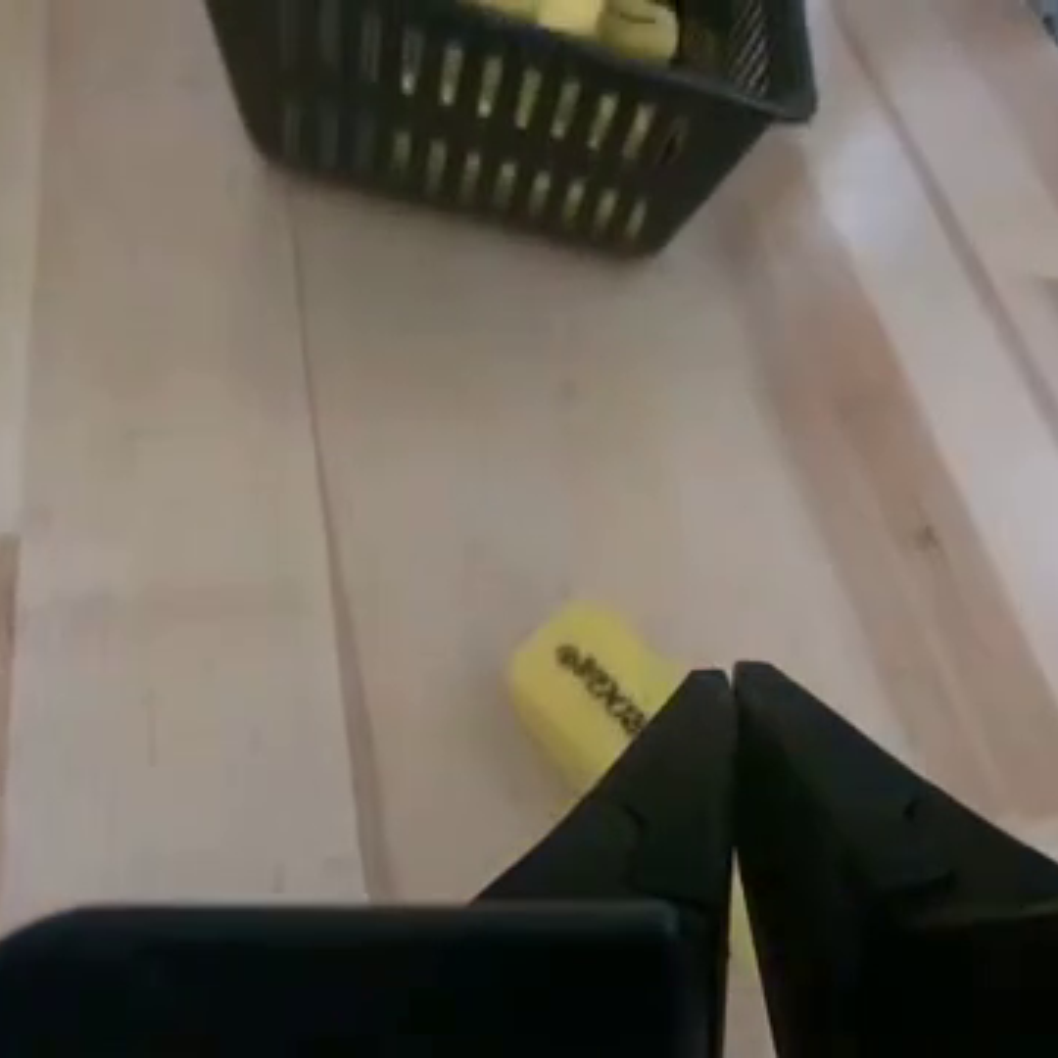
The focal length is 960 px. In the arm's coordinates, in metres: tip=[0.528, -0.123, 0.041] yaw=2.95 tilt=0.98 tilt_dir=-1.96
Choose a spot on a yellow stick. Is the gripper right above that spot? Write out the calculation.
Yellow stick: pixel (601, 692)
Spot straight below the gripper: (629, 827)
Error right in the picture ≈ -0.008 m
Error up in the picture ≈ 0.016 m
Picture right, in the arm's axes = (cos(yaw), sin(yaw)) = (cos(2.95), sin(2.95)) = (-0.982, 0.190)
Picture up, in the arm's axes = (-sin(yaw), cos(yaw)) = (-0.190, -0.982)
Move = error right · picture right + error up · picture up = -0.008 · (-0.982, 0.190) + 0.016 · (-0.190, -0.982) = (0.005, -0.017) m
Goal = tip + move = (0.528, -0.123) + (0.005, -0.017) = (0.533, -0.140) m
Distance to move = √(0.005² + (-0.017)²) = 0.018 m
Lined up (within 0.02 m)? 0.018 < 0.02, so yes
